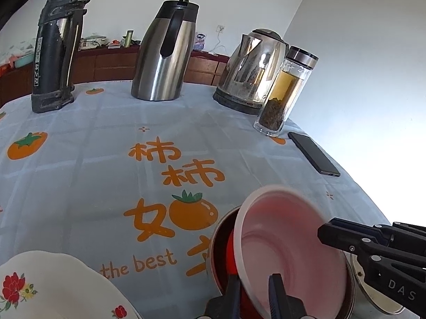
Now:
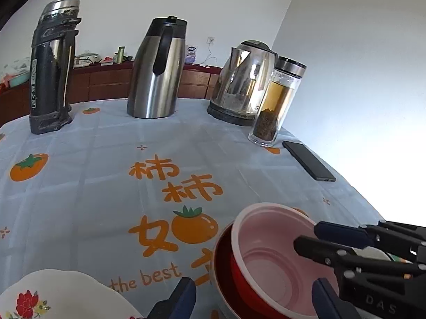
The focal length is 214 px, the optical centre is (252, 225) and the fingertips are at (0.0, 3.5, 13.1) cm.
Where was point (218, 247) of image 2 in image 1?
[217, 235]
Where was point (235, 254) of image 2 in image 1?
[235, 242]
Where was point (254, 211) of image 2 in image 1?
[264, 194]
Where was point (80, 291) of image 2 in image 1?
[69, 276]
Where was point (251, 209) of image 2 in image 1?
[261, 192]
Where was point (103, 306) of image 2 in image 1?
[91, 293]
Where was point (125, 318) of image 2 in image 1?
[114, 307]
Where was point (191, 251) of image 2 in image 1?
[188, 238]
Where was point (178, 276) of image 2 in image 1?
[173, 263]
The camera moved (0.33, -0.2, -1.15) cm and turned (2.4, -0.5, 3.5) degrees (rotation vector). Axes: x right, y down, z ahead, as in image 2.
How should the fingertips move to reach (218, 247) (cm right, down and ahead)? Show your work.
In image 1: (217, 235)
Lens distortion: small
Corrected for the turn = (217, 235) rotated by (-2.4, 0.5, -3.5) degrees = (220, 246)
Disparity in x = 220 − 218 = 2 px, too small to triangulate
Estimated depth ≈ 16.4 cm
Right of the camera = (x − centre x) × depth ÷ focal length = (218 − 252) × 16.4 ÷ 214 = -2.6 cm
Down from the camera = (y − centre y) × depth ÷ focal length = (247 − 225) × 16.4 ÷ 214 = 1.7 cm
From the fingertips = (right, down, depth) − fingertips = (-2.6, 1.7, 16.4) − (0.0, 3.5, 13.1) = (-2.6, -1.8, 3.3) cm
Would closing now pinch that exact spot? no
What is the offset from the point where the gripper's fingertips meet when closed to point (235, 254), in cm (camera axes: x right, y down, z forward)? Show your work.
In image 1: (235, 242)
Lens distortion: small
Corrected for the turn = (235, 242) rotated by (-2.4, 0.5, -3.5) degrees = (238, 252)
Disparity in x = 238 − 235 = 3 px, too small to triangulate
Estimated depth ≈ 14.5 cm
Right of the camera = (x − centre x) × depth ÷ focal length = (235 − 252) × 14.5 ÷ 214 = -1.2 cm
Down from the camera = (y − centre y) × depth ÷ focal length = (254 − 225) × 14.5 ÷ 214 = 2.0 cm
From the fingertips = (right, down, depth) − fingertips = (-1.2, 2.0, 14.5) − (0.0, 3.5, 13.1) = (-1.2, -1.5, 1.4) cm
Would closing now pinch that exact spot? no
